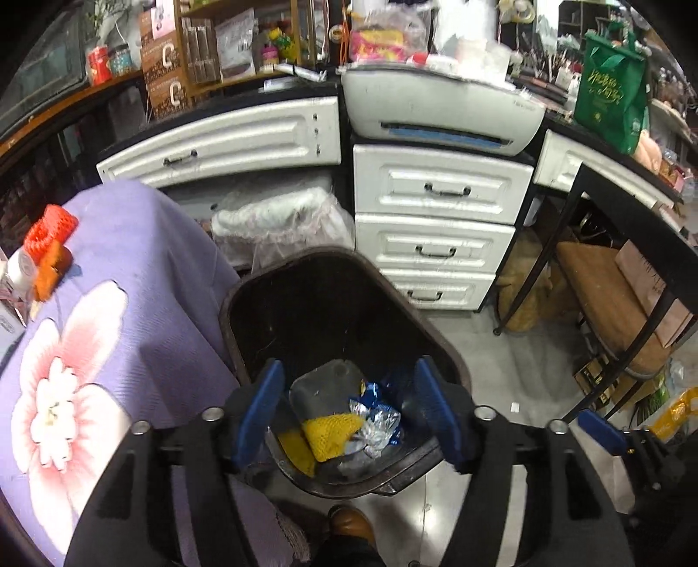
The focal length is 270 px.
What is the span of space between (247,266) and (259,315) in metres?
0.385

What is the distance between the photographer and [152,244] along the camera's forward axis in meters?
0.138

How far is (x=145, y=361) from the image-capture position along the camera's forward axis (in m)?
0.091

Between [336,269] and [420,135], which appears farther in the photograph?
[420,135]

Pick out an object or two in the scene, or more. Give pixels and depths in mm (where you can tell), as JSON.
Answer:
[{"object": "printer", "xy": [441, 109], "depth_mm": 373}, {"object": "yellow foam net", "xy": [332, 432]}, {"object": "dark brown trash bin", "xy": [262, 279], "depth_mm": 343}, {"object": "purple tablecloth", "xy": [144, 279], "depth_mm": 115}, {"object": "black-framed stool", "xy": [611, 301]}, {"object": "plastic bag", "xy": [279, 222], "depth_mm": 586}]

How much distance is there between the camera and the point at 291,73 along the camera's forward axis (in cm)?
42.9

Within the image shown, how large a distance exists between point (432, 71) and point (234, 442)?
1.691 feet

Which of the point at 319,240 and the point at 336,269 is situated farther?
the point at 319,240

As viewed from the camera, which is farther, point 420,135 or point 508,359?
point 508,359

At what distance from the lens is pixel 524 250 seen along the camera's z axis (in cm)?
77.4

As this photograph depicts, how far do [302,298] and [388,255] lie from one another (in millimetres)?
350

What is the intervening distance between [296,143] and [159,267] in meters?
0.451

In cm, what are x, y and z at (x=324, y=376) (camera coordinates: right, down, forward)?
(-5.3, 17.5, 54.2)

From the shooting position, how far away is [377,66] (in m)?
0.334

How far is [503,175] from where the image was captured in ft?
1.588

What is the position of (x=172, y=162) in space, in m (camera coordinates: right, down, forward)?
(-0.425, -0.312, 0.479)

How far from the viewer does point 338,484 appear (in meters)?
0.179

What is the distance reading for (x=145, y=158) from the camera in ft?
1.570
